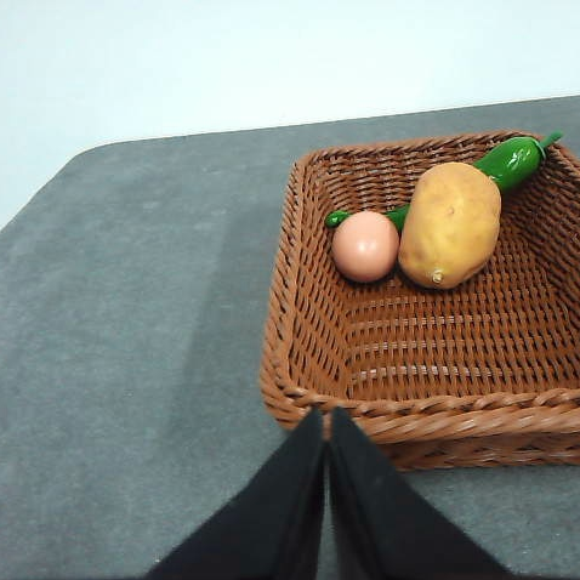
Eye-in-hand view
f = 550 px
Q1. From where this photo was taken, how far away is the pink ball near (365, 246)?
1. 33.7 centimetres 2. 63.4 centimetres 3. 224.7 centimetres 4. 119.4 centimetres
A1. 1

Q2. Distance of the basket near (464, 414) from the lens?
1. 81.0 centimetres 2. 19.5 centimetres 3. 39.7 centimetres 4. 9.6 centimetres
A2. 2

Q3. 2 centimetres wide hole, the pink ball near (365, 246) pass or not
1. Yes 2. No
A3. 2

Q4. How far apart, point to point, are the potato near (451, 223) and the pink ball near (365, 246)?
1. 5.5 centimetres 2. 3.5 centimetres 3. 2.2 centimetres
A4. 1

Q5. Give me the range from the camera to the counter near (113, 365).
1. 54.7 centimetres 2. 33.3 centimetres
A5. 2

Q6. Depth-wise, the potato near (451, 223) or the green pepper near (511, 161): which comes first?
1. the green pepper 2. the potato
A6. 2

